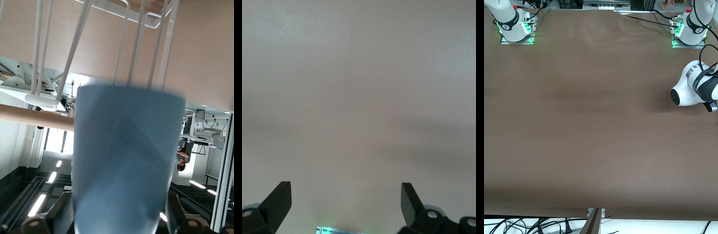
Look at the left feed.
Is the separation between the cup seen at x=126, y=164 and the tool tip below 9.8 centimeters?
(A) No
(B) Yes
B
